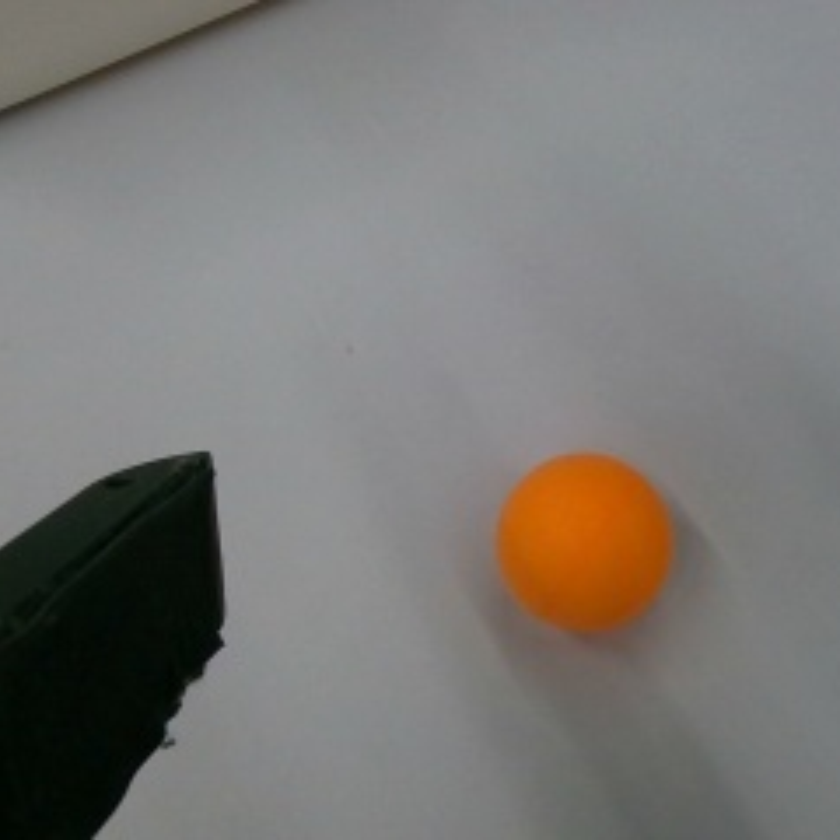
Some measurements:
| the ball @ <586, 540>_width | 1.5 in. |
